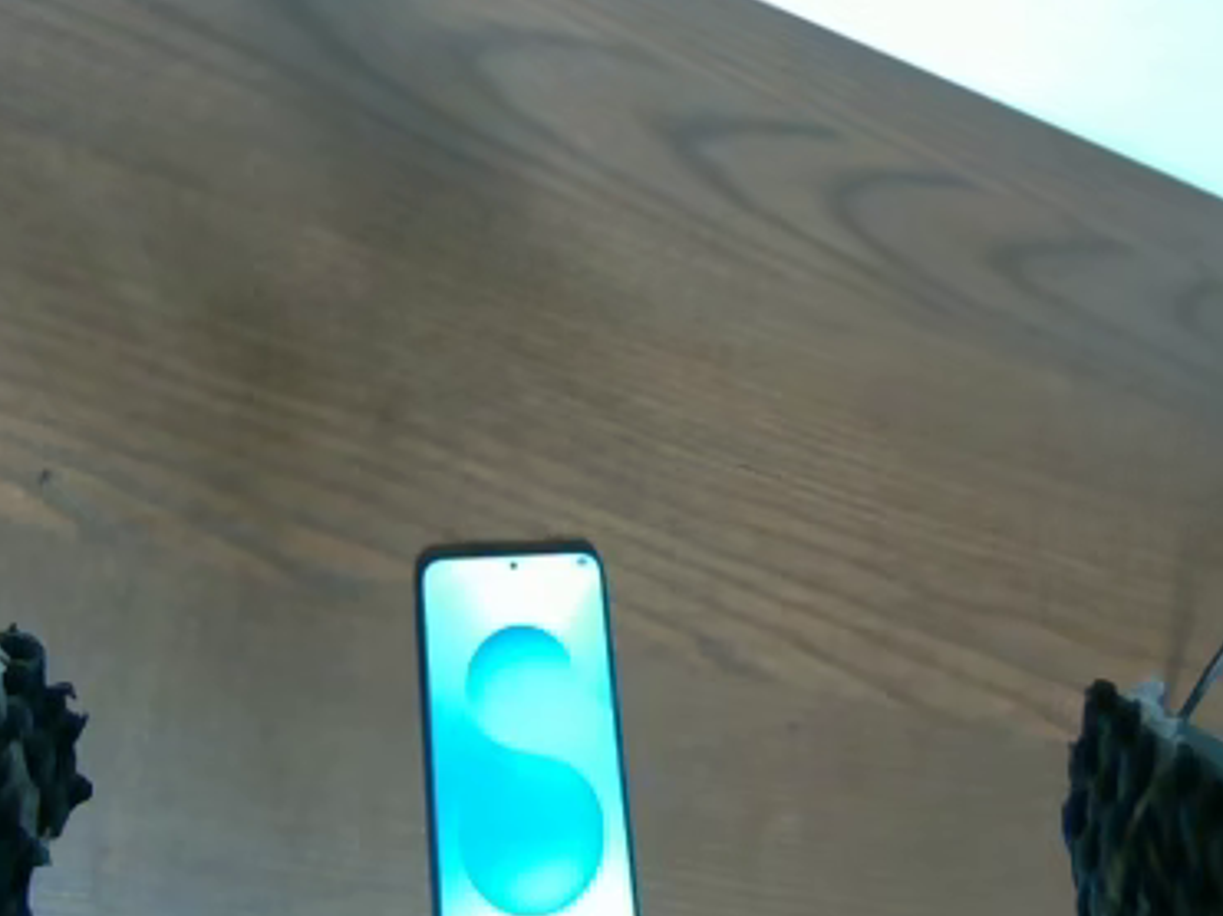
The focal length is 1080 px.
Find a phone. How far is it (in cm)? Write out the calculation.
Location: (515, 644)
Endpoints: (425, 763), (619, 752)
Span in pixels = √((619 − 425)² + (763 − 752)²) = 194 px
Real span ≈ 7.4 cm
Distance = focal length × real span / span in pixels = 1080 × 7.4 / 194 = 41.2 cm
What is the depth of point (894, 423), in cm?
51.7
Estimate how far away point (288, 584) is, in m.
0.390
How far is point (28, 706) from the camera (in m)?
0.096
